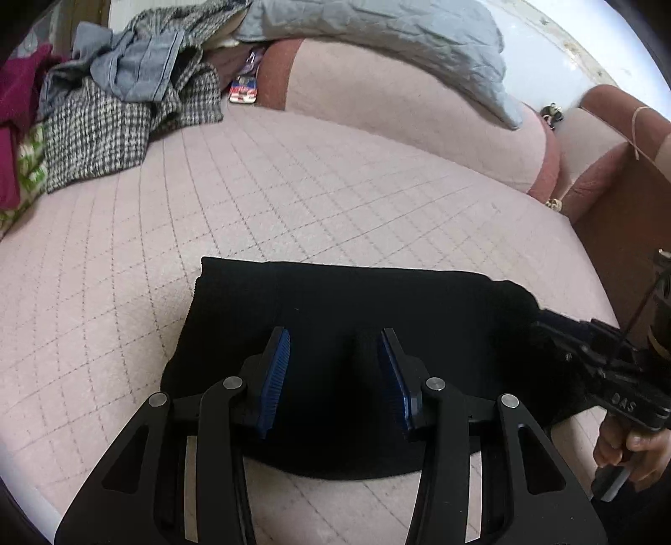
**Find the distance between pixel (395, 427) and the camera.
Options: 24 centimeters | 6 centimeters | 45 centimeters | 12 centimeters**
12 centimeters

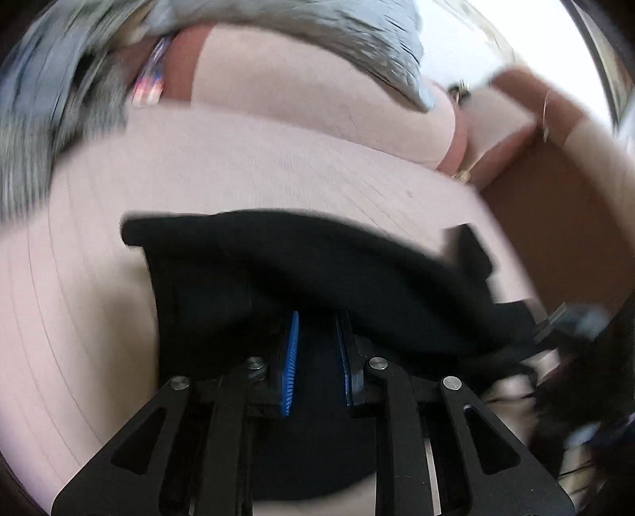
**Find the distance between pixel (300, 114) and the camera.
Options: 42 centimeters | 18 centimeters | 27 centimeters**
42 centimeters

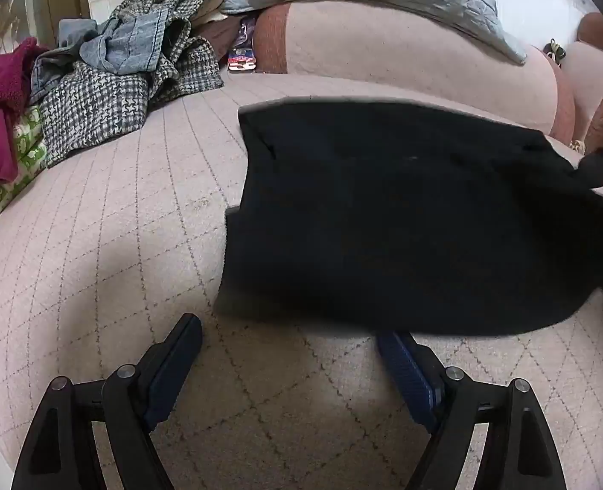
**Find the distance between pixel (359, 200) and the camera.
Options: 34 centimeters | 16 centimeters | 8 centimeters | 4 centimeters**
16 centimeters

